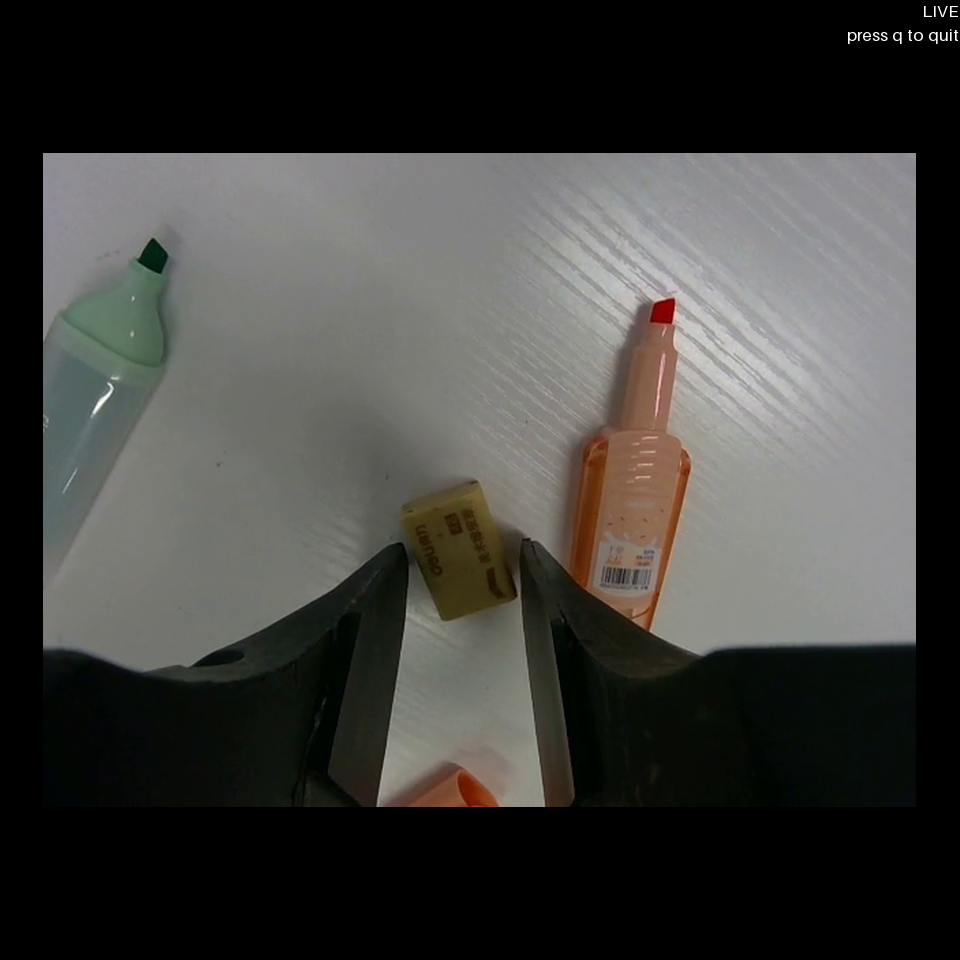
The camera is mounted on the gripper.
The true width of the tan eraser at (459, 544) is 2 centimetres.
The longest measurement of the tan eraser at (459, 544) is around 3 centimetres.
